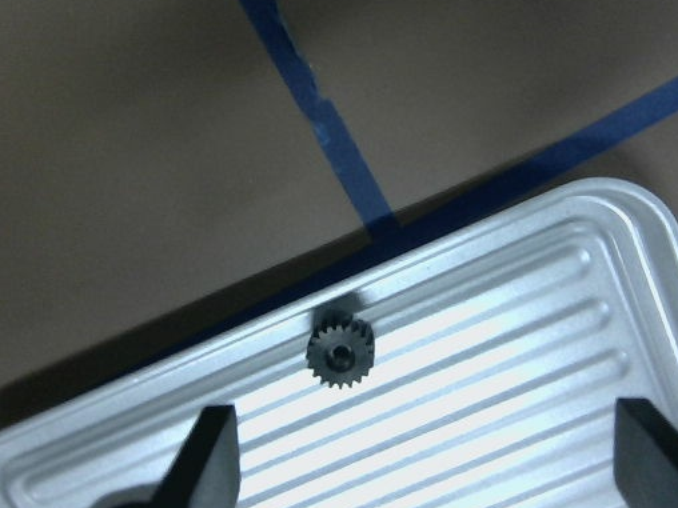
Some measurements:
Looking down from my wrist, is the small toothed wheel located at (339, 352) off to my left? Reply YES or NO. YES
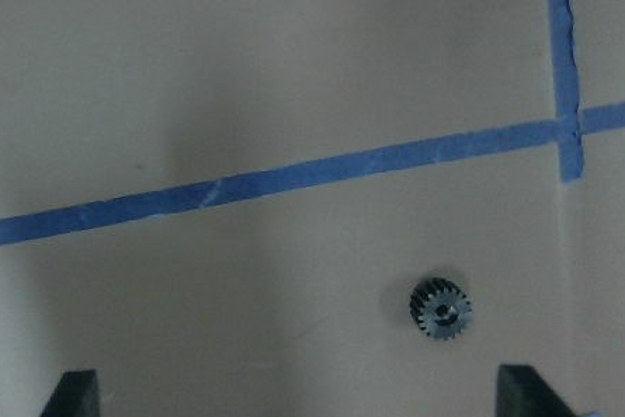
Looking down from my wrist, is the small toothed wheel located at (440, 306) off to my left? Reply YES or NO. NO
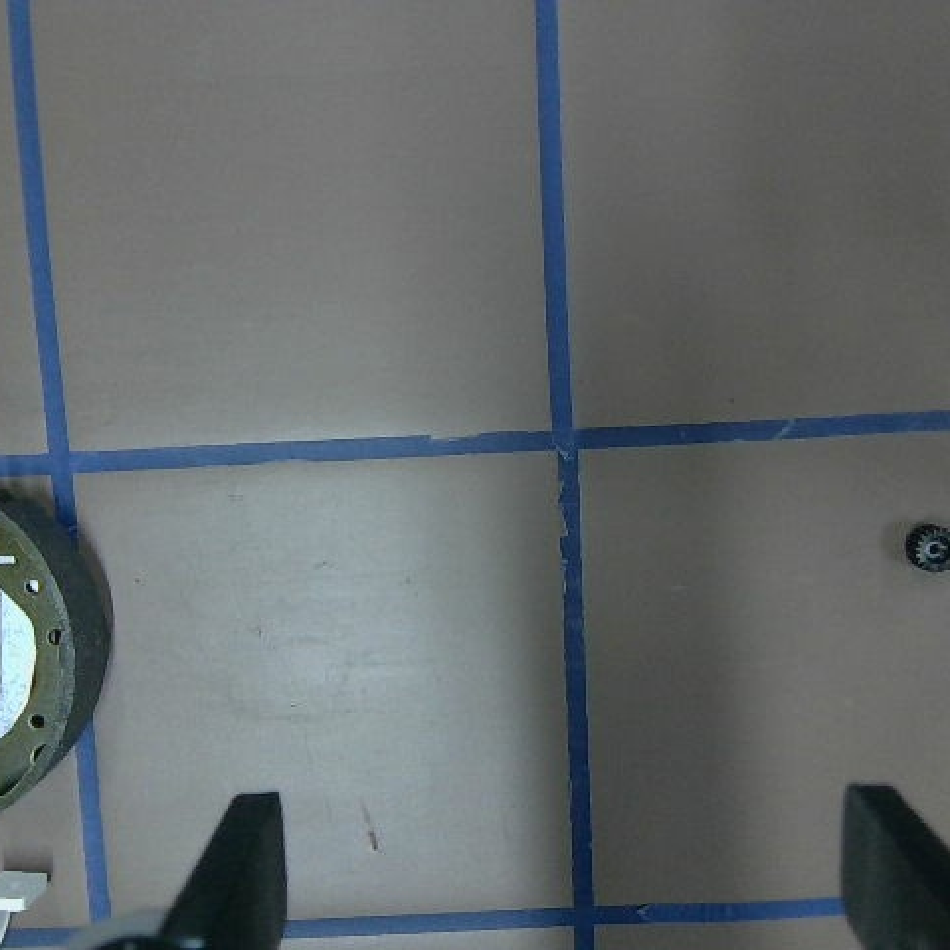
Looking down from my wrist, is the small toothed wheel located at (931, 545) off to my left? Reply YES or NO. NO
